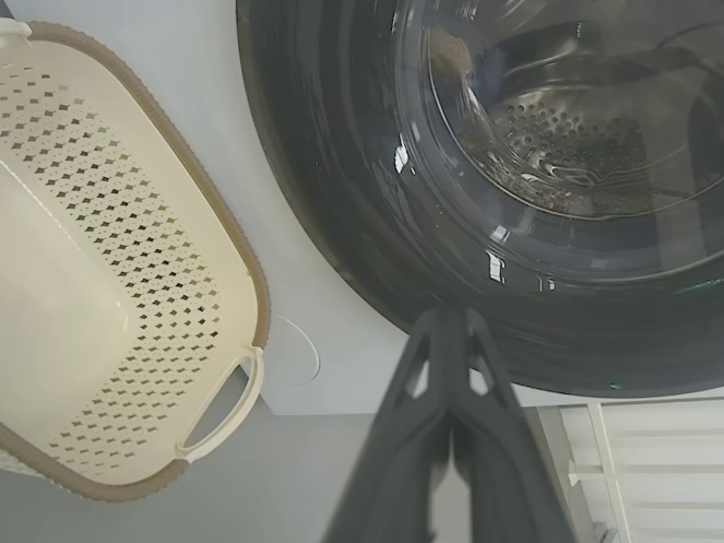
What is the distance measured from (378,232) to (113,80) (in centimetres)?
21.2

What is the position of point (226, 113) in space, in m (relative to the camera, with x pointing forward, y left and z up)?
(0.421, 0.101, 0.121)

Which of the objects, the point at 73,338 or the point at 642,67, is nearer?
the point at 642,67

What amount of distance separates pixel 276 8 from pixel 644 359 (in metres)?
0.35

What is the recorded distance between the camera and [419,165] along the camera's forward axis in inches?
15.13

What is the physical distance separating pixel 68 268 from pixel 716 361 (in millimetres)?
523

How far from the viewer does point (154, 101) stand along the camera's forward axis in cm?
41.1

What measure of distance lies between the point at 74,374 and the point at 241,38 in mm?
319

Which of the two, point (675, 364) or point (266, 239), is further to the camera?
point (266, 239)

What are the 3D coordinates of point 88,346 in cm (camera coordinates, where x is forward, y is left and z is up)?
(51.1, 23.1, -6.4)

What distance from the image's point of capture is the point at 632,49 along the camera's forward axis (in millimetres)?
294

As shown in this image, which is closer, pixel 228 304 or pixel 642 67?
pixel 642 67

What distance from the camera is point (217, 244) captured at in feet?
1.58

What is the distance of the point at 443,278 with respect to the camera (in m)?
0.40

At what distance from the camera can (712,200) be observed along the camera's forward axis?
31.5cm

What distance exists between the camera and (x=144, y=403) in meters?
0.48

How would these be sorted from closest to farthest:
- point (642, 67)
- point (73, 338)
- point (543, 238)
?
point (642, 67)
point (543, 238)
point (73, 338)

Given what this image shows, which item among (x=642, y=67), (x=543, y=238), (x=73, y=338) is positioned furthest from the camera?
(x=73, y=338)

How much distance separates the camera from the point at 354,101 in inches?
13.84

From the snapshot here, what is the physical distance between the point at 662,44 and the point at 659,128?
5.3cm

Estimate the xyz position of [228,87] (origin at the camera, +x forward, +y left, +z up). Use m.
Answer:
(0.407, 0.097, 0.136)

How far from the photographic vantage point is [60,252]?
0.49 meters

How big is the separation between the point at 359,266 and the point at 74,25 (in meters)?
0.28
